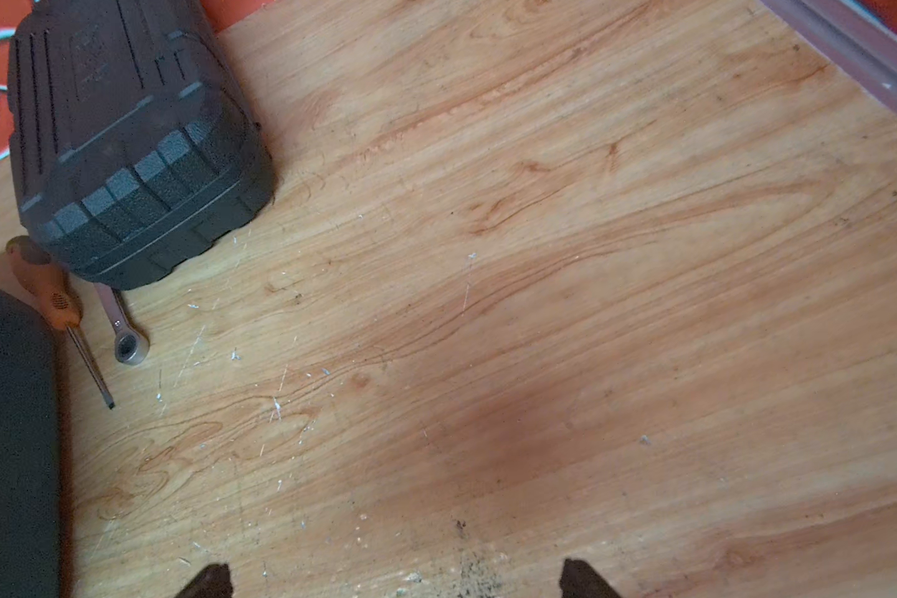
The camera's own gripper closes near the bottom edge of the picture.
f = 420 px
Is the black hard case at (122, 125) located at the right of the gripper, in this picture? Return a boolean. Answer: False
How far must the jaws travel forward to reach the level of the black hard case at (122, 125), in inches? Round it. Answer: 8 inches along the approach axis.
